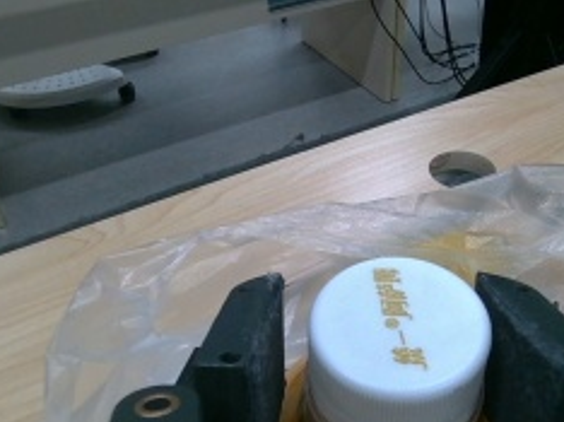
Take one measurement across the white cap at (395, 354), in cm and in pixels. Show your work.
Real span ≈ 2.8 cm
Opposite edges: (309, 354), (488, 354)
Apparent span = 488 - 309 = 179 px
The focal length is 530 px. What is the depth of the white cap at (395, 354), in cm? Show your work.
Depth = focal length × real span / apparent span = 530 × 2.8 / 179 = 8.3 cm
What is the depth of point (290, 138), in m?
1.549
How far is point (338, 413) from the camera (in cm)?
8.0
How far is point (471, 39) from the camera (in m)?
1.725
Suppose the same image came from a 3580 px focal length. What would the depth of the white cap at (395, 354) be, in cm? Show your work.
Depth = focal length × real span / apparent span = 3580 × 2.8 / 179 = 56.0 cm
